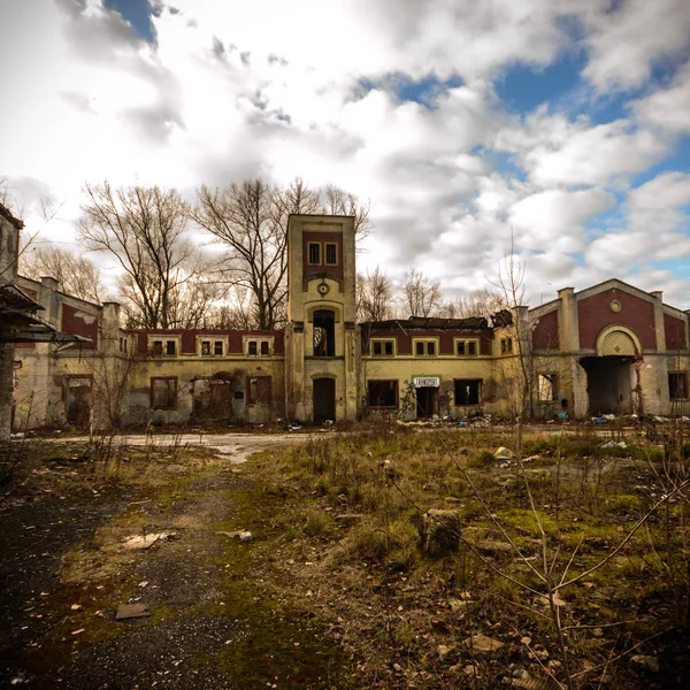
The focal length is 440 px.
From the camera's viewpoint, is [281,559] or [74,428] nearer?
[281,559]

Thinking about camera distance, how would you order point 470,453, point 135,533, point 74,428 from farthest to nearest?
point 74,428
point 470,453
point 135,533

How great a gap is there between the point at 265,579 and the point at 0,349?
528 inches

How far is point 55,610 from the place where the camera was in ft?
13.6

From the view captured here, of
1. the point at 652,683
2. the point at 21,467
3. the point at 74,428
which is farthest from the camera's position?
the point at 74,428

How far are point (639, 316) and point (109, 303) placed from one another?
3170 centimetres

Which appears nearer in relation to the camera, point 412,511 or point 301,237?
point 412,511

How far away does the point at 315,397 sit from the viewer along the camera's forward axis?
29781mm

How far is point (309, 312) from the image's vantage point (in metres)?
25.9

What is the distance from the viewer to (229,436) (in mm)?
20844

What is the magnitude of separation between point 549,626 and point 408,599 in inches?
50.2

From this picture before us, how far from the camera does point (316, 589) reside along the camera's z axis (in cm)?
465

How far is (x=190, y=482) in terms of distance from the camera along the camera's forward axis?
9547 millimetres

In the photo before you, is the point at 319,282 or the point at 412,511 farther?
the point at 319,282

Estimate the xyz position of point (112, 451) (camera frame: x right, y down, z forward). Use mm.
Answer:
(-6193, 2829, 11648)

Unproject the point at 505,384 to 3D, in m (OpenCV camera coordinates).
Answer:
(10.00, 2.47, 27.30)

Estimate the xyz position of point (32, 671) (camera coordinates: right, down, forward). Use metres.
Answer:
(-2.33, 2.43, 3.26)

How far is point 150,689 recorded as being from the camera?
3.08 meters

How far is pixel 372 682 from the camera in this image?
316 centimetres

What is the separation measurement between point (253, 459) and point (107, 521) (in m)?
6.32

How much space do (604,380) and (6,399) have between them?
107 feet

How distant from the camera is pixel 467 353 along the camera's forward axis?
94.9 feet

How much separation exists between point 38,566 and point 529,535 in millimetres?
5932
